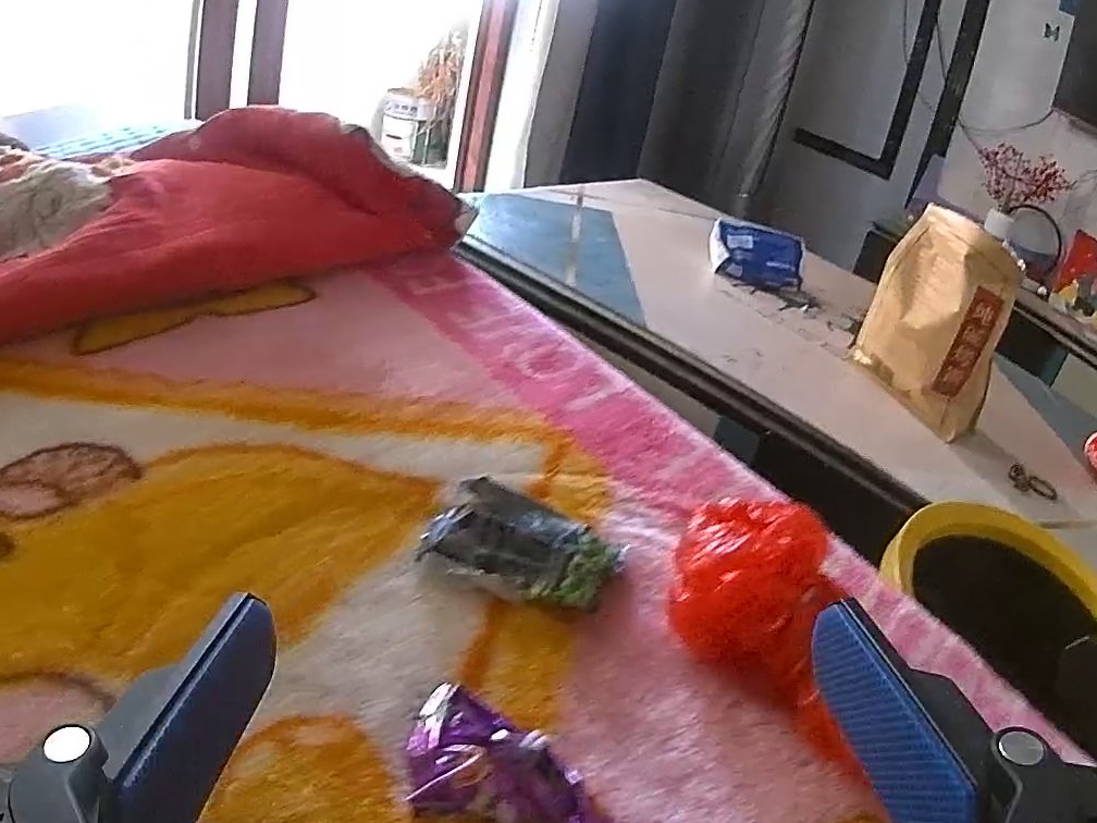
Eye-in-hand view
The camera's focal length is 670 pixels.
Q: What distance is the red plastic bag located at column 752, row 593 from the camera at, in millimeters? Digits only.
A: 223
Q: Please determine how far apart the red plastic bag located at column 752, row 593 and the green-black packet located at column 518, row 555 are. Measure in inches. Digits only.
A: 3.5
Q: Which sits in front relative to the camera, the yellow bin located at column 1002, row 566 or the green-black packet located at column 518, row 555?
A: green-black packet
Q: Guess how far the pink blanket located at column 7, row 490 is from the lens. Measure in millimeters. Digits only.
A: 224
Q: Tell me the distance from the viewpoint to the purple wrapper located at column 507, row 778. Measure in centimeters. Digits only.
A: 15.4
